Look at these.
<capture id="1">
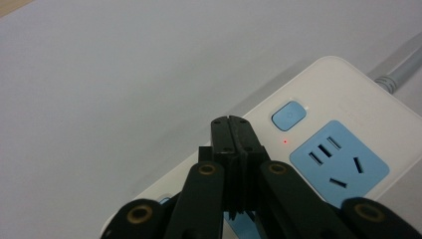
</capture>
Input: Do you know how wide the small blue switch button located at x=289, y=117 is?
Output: 12 mm.
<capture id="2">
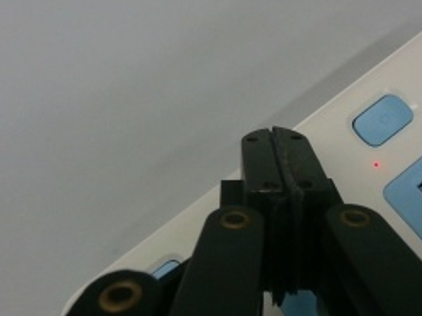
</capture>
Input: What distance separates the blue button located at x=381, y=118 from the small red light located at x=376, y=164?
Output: 15 mm.
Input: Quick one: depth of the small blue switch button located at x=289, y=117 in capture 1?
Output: 119 mm.
